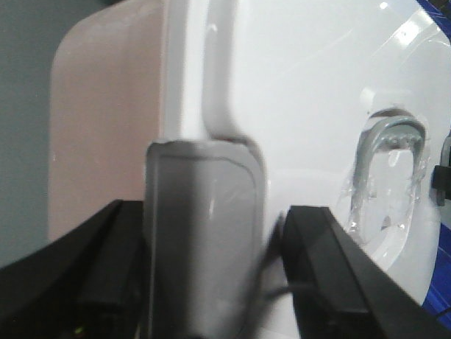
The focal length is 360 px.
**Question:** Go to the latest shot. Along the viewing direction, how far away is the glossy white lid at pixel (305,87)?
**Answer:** 0.118 metres

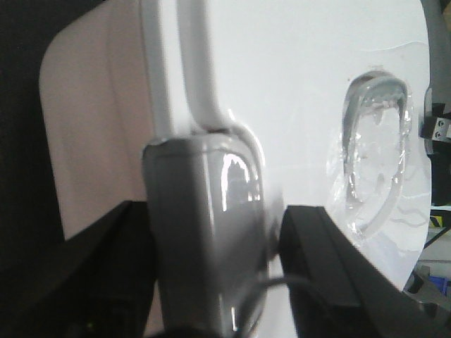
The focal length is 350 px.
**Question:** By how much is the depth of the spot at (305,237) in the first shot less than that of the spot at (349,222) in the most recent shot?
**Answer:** 0.089 metres

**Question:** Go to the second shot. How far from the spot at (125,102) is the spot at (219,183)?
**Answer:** 0.037 metres

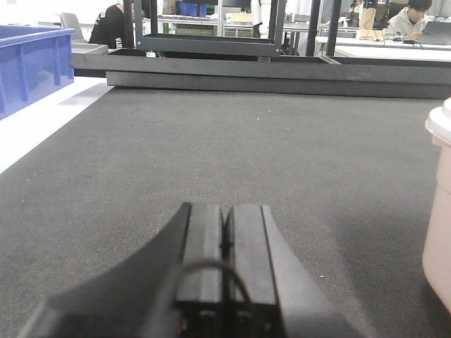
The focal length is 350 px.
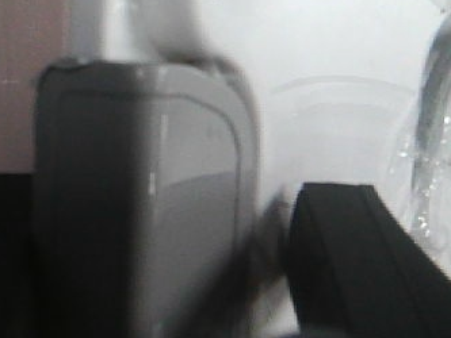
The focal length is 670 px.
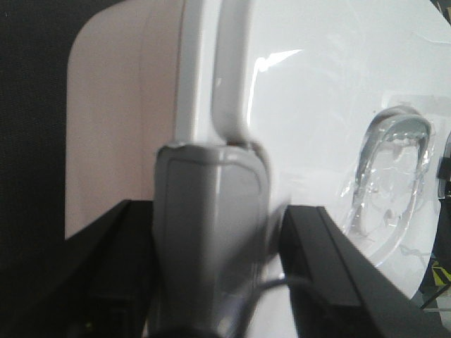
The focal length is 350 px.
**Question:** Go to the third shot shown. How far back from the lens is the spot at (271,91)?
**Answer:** 0.964 metres

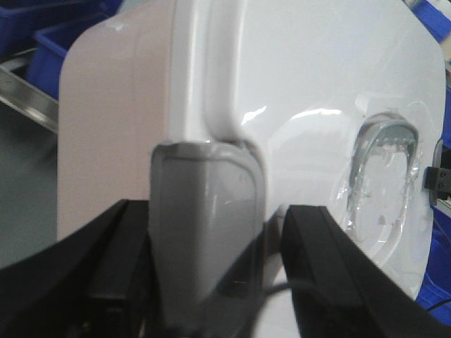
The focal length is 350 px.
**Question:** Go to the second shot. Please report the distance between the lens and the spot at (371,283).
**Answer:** 0.072 metres

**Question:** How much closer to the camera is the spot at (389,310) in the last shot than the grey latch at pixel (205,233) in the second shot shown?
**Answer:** 0.026 metres

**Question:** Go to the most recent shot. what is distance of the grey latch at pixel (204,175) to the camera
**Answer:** 0.091 metres

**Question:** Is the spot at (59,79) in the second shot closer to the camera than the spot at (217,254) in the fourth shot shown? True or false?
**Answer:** false

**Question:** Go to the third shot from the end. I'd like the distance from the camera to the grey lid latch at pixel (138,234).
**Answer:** 0.088 metres

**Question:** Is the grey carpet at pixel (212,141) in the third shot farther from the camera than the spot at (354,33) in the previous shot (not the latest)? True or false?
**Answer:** true

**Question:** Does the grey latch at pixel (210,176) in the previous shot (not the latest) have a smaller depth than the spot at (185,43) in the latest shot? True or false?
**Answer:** true

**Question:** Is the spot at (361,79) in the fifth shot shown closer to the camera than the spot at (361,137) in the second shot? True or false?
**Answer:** true

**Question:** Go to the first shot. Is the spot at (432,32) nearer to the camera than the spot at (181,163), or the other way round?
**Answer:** the spot at (181,163)

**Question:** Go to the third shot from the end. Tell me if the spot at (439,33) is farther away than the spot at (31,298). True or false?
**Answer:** true

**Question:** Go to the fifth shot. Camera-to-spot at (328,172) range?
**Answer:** 0.132 metres

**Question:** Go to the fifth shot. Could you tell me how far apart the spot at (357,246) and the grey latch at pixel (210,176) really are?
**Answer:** 0.118 metres

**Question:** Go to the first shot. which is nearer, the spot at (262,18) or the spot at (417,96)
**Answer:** the spot at (262,18)

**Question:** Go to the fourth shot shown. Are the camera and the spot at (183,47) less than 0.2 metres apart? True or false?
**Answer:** true

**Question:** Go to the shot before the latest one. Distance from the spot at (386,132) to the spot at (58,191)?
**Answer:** 0.220 metres

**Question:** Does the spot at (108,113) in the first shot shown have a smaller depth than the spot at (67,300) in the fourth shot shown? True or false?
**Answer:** false

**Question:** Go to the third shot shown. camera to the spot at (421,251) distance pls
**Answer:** 0.339 metres

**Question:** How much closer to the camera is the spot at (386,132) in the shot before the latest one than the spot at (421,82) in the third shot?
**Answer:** 0.828 metres

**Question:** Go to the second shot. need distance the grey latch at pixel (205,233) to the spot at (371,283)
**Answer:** 0.040 metres

